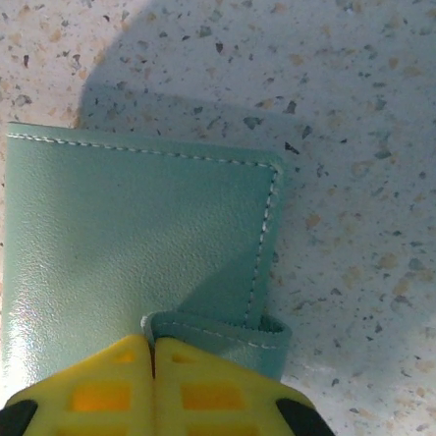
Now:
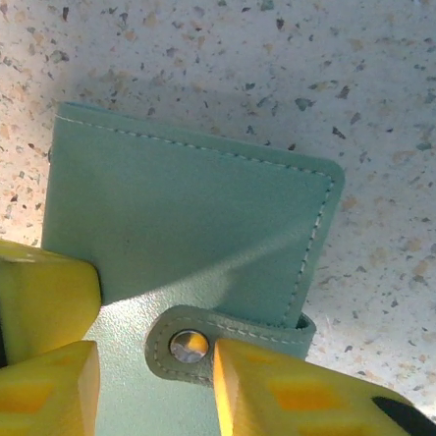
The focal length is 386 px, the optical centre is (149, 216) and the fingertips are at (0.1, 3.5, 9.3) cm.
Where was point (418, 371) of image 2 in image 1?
[419, 407]
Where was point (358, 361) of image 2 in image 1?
[348, 397]
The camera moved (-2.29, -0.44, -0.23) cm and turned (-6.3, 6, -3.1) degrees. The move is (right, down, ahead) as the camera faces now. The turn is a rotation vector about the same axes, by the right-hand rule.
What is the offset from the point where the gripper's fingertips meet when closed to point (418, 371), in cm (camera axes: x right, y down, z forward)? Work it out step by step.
Match in image 1: (419, 407)
Lens distortion: small
Without the rotation = (419, 407) rotated by (6.3, -6, 3.1) degrees = (344, 359)
Shift in x = 344 − 418 = -74 px
Pixels from centre = 344 − 149 = 195 px
Depth = (focal length × move right − pixels from centre × move ahead) ÷ shift = (386 × (-2.29) − 195 × (-0.23)) ÷ (-74) = (-883.94 − (-44.85)) ÷ (-74) = -839.09 ÷ (-74) = 11.3 cm
Right of the camera = (x − centre x) × depth ÷ focal length = (418 − 149) × 11.3 ÷ 386 = 7.9 cm
Down from the camera = (y − centre y) × depth ÷ focal length = (371 − 216) × 11.3 ÷ 386 = 4.5 cm
Offset = (right, down, depth) − fingertips = (7.9, 4.5, 11.3) − (0.1, 3.5, 9.3) = (7.8, 1.0, 2.0) cm
Between the fingers? no
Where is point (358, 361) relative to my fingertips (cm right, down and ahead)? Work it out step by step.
Match in image 1: (348, 397)
Lens distortion: small
Without the rotation = (348, 397) rotated by (6.3, -6, 3.1) degrees = (284, 349)
Shift in x = 284 − 358 = -74 px
Pixels from centre = 284 − 149 = 135 px
Depth = (focal length × move right − pixels from centre × move ahead) ÷ shift = (386 × (-2.29) − 135 × (-0.23)) ÷ (-74) = (-883.94 − (-31.05)) ÷ (-74) = -852.89 ÷ (-74) = 11.5 cm
Right of the camera = (x − centre x) × depth ÷ focal length = (358 − 149) × 11.5 ÷ 386 = 6.2 cm
Down from the camera = (y − centre y) × depth ÷ focal length = (361 − 216) × 11.5 ÷ 386 = 4.3 cm
Offset = (right, down, depth) − fingertips = (6.2, 4.3, 11.5) − (0.1, 3.5, 9.3) = (6.1, 0.8, 2.2) cm
Between the fingers? no
